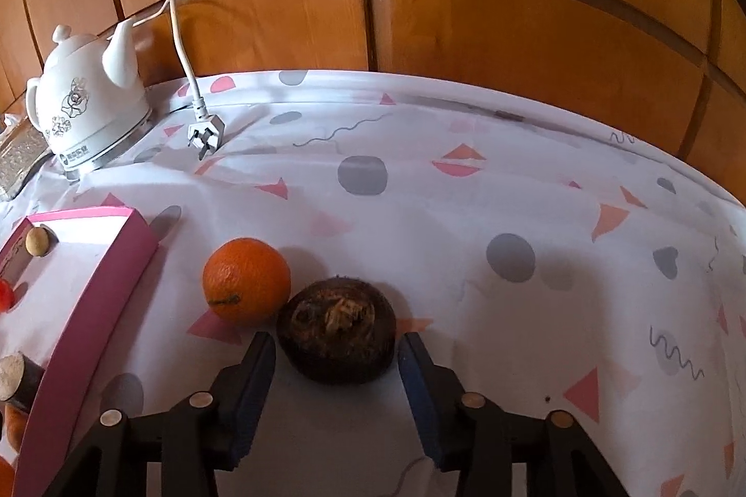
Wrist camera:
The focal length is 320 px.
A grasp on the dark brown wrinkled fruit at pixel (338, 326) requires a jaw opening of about 5 cm.
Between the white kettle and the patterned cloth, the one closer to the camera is the patterned cloth.
